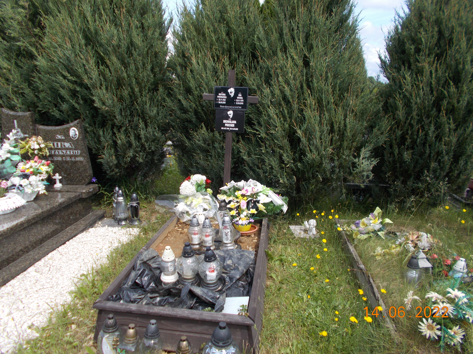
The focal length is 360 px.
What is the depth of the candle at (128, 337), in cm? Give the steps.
Edge pixels: (130, 323), (130, 353)
Real size ~ 15.5 cm
Size in pixels = 353 - 323 = 30 px
Distance = focal length * real size / size in pixels = 360 * 15.5 / 30 = 186.0 cm
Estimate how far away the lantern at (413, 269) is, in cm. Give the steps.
Edge pixels: (416, 256), (405, 281)
Real size ~ 18.1 cm
Size in pixels = sqrt((416 - 405)**2 + (281 - 256)**2) = 27 px
Distance = focal length * real size / size in pixels = 360 * 18.1 / 27 = 241.3 cm
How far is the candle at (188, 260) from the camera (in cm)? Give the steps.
Edge pixels: (187, 241), (190, 282)
Real size ~ 27.1 cm
Size in pixels = sqrt((190 - 187)**2 + (282 - 241)**2) = 41 px
Distance = focal length * real size / size in pixels = 360 * 27.1 / 41 = 238.0 cm
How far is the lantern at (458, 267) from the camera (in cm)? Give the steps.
Edge pixels: (465, 259), (453, 277)
Real size ~ 14.8 cm
Size in pixels = sqrt((465 - 453)**2 + (277 - 259)**2) = 22 px
Distance = focal length * real size / size in pixels = 360 * 14.8 / 22 = 242.2 cm
